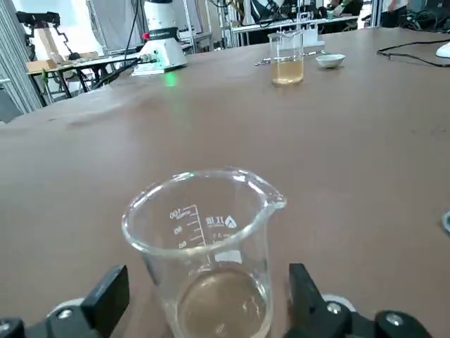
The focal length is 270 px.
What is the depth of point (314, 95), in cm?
48.7
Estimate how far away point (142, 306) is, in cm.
15.4
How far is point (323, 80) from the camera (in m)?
0.57
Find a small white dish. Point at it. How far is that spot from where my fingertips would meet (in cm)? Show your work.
Where the fingertips would meet: pixel (211, 265), depth ≈ 15.6 cm
Small white dish: pixel (332, 60), depth ≈ 65.5 cm
Ahead = object depth − fingertip depth = 65.5 − 15.6 = 49.9 cm
Right of the fingertips ≈ 26.6 cm
Down from the fingertips ≈ -32.1 cm
Straight-line distance = √(ahead² + right² + down²) = √(49.9² + 26.6² + (-32.1)²) = 65.0 cm
